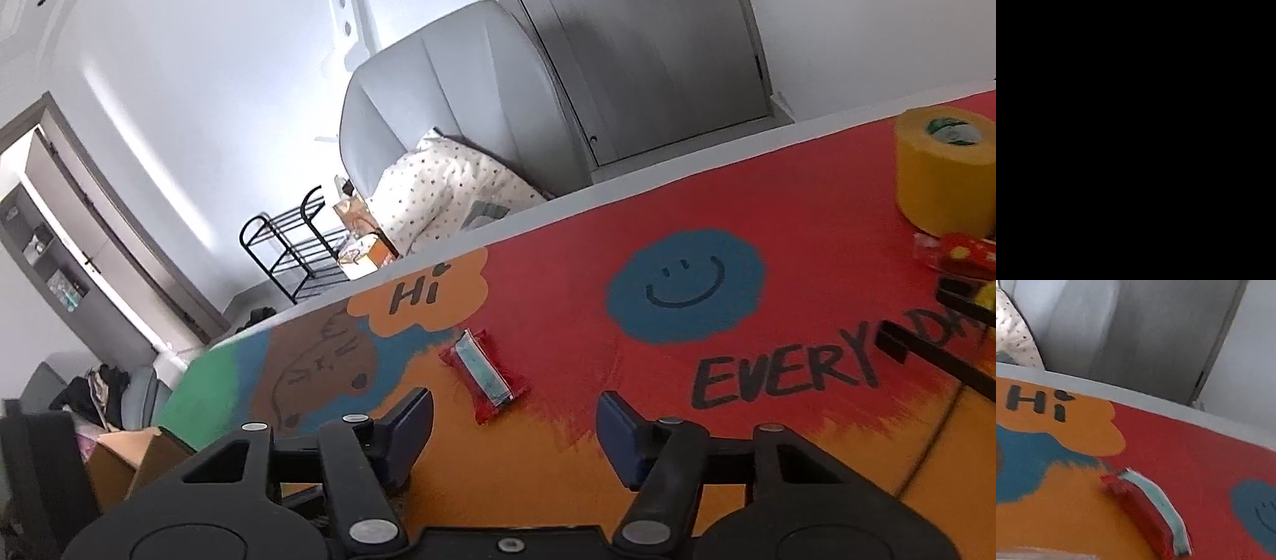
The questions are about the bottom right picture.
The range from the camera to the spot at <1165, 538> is 7.9 in.
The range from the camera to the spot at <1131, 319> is 69.0 in.
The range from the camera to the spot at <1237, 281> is 65.8 in.
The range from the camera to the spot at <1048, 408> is 11.4 in.
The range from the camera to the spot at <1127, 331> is 70.3 in.
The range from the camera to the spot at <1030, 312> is 31.6 in.
